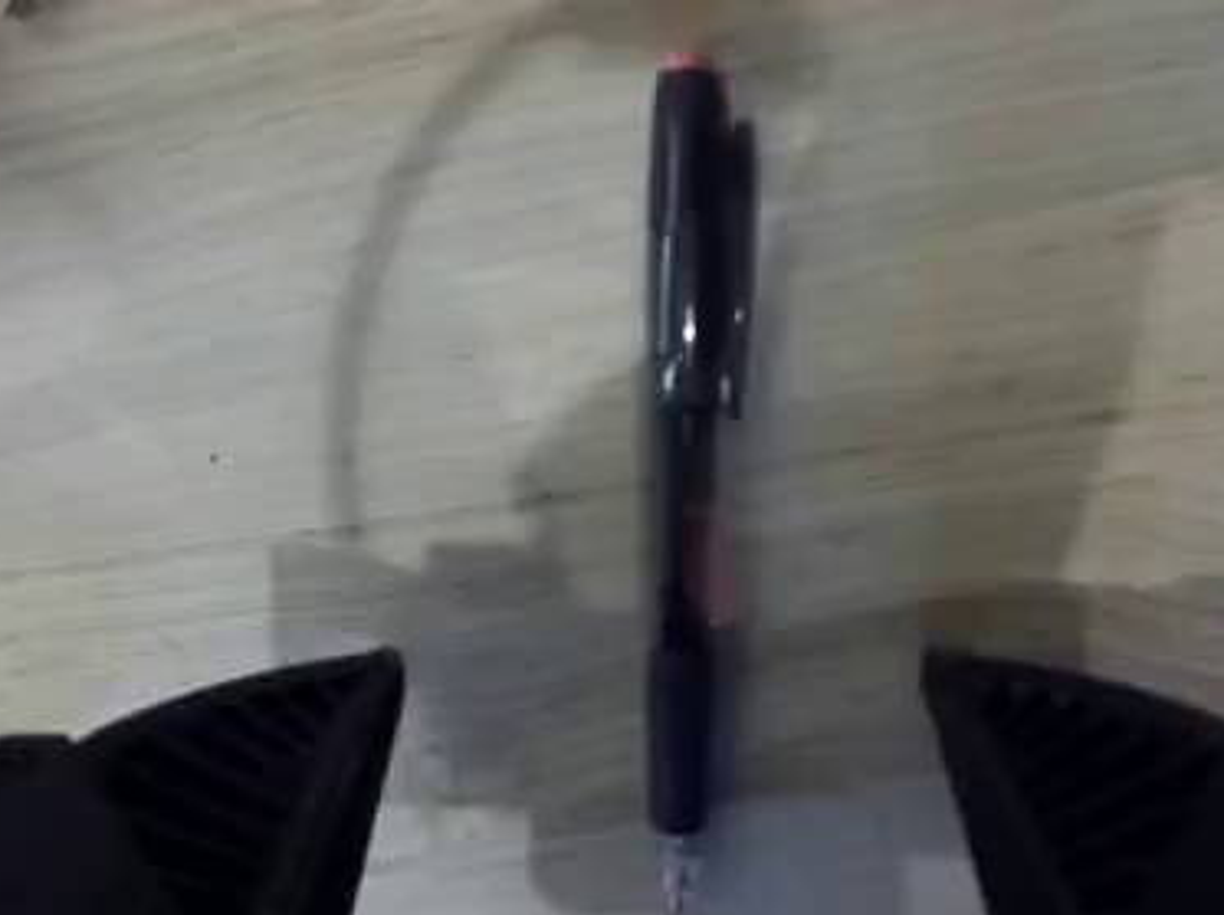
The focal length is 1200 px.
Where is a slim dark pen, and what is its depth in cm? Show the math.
Pixel: (700, 280)
Opposite edges: (685, 903), (705, 64)
Size in pixels = sqrt((705 - 685)^2 + (903 - 64)^2) = 839 px
Physical size: about 14.4 cm
Distance = focal length * physical size / size in pixels = 1200 * 14.4 / 839 = 20.6 cm
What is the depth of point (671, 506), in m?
0.200
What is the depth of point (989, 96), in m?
0.185
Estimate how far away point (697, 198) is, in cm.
18.6
